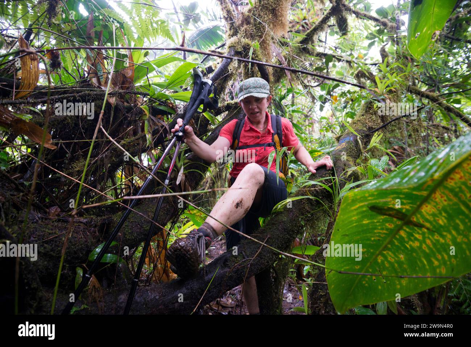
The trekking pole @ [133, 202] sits 4 feet from the camera.
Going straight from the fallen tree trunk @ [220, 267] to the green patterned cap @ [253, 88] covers 3 feet.
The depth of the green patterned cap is 5 feet.
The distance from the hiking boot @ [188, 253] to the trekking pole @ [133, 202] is 1 foot.
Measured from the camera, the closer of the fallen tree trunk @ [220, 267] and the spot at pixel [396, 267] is the spot at pixel [396, 267].
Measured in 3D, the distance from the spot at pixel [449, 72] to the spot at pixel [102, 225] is 8 feet.
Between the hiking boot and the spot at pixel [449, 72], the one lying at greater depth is the spot at pixel [449, 72].
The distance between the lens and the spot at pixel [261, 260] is 4 feet.
